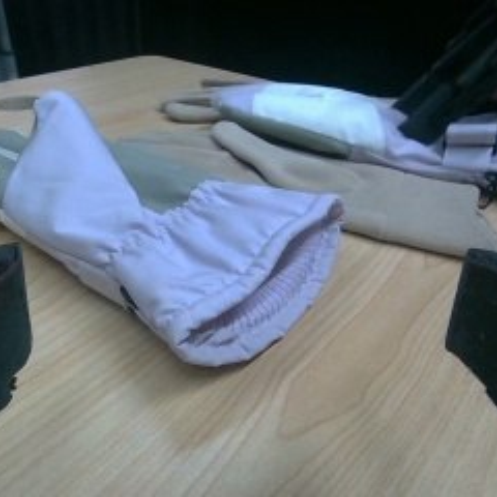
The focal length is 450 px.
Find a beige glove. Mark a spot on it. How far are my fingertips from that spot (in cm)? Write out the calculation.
Where the fingertips would meet: at (235, 278), depth ≈ 11.4 cm
Beige glove: at (408, 210), depth ≈ 26.6 cm
Forward = object depth − fingertip depth = 26.6 − 11.4 = 15.2 cm
Right of the fingertips ≈ 11.6 cm
Down from the fingertips ≈ -3.1 cm
Total distance = √(forward² + right² + down²) = √(15.2² + 11.6² + (-3.1)²) = 19.4 cm
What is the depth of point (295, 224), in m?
0.178
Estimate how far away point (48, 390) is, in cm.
15.9
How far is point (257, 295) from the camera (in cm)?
17.3
